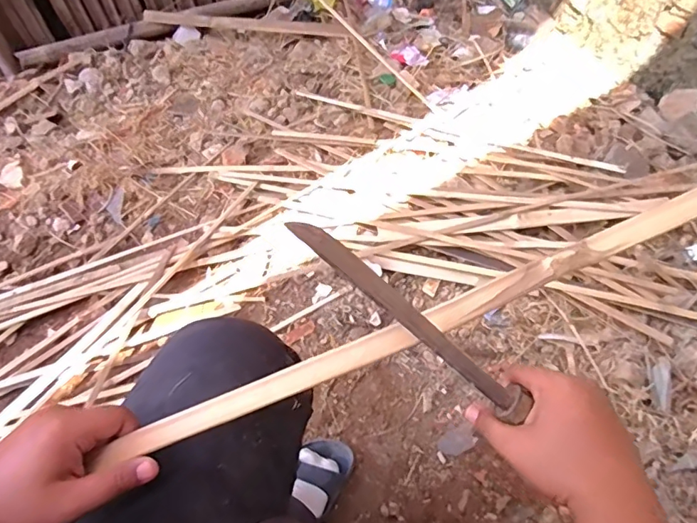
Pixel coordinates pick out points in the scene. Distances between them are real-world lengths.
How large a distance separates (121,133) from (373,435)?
99.6 centimetres

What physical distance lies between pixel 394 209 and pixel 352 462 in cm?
51.6

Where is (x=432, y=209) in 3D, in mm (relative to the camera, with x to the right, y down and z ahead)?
(175, -105, 1030)

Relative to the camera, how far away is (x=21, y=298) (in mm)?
1035

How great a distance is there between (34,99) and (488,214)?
3.979 ft

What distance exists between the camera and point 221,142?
1282mm

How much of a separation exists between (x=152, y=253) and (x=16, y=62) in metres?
0.776

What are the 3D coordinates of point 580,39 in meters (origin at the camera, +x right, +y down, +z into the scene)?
(0.647, -0.615, 1.393)

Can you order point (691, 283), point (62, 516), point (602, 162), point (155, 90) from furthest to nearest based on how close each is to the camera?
point (155, 90), point (602, 162), point (691, 283), point (62, 516)

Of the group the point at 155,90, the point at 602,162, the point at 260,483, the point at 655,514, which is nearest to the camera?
the point at 655,514

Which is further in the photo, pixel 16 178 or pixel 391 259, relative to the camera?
pixel 16 178

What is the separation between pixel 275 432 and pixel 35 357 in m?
0.721

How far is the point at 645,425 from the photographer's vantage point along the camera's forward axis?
79.9cm

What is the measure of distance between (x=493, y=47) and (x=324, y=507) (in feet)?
4.124

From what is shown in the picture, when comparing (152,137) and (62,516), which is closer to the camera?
(62,516)

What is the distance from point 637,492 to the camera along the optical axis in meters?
0.308

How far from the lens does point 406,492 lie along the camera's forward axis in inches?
31.00

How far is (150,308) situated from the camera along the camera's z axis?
39.72 inches

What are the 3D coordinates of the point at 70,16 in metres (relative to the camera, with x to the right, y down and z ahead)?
(-0.765, -0.672, 1.433)

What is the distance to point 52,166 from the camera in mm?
1231

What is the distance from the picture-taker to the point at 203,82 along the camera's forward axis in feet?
4.651

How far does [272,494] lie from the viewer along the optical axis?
0.535 metres

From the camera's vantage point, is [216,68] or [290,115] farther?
[216,68]
